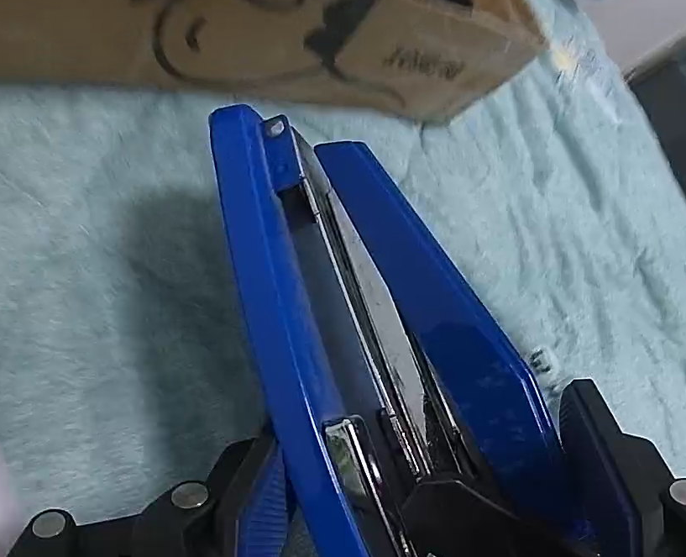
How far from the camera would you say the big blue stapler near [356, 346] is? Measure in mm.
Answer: 118 millimetres
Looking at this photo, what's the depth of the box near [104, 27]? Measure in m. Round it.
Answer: 0.12 metres
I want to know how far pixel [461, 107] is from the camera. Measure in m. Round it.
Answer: 0.24 metres
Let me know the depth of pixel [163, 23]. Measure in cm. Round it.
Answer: 13 centimetres
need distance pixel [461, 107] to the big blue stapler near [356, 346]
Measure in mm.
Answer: 167 millimetres
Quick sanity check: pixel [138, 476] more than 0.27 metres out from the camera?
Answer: No
